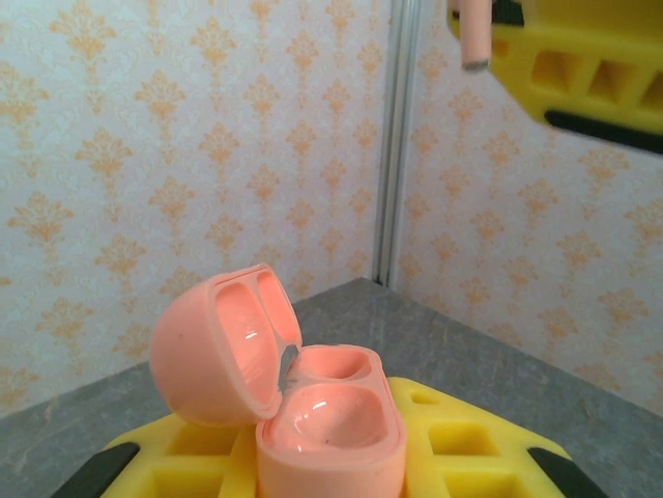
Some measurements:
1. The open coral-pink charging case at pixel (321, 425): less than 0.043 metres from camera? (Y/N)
N
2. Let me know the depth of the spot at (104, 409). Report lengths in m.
The camera is 0.477 metres from the spot at (104, 409).
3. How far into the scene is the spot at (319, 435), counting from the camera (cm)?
6.4 centimetres.
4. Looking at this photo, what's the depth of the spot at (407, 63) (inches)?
The camera is 27.3 inches from the spot at (407, 63).
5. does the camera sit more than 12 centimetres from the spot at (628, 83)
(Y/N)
N
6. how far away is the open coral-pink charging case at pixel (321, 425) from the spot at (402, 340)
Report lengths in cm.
That's roughly 58.8 centimetres.
